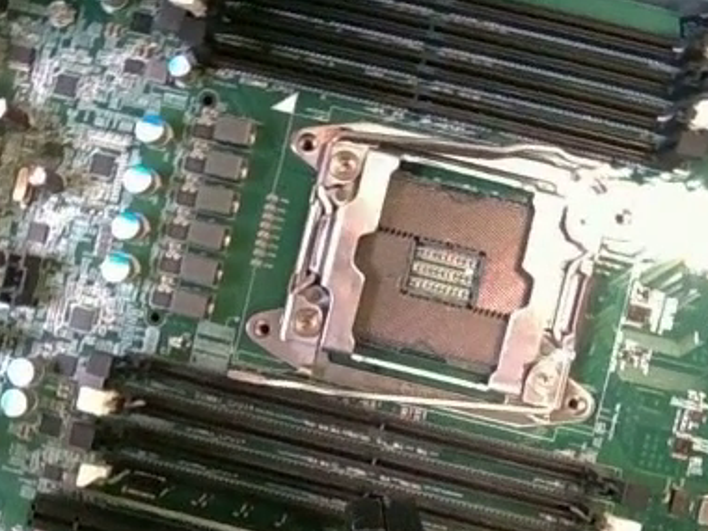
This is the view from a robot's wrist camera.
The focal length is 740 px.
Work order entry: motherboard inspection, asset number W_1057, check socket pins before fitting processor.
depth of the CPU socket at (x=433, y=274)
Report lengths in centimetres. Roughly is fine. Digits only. 21
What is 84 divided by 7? 84 divided by 7 is 12.
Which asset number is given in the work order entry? The asset number is W_1057.
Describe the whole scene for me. A green circuit board fills the view, with an empty processor socket in a metal frame near the middle. Long dark memory slots run above and below the socket, and small chips and round capacitors are spread along the left side. A bright glare washes out part of the right side.
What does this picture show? It shows a close view of a computer motherboard with an open, empty CPU socket between rows of memory slots.
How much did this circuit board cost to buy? I can't tell the board's price from a photo.
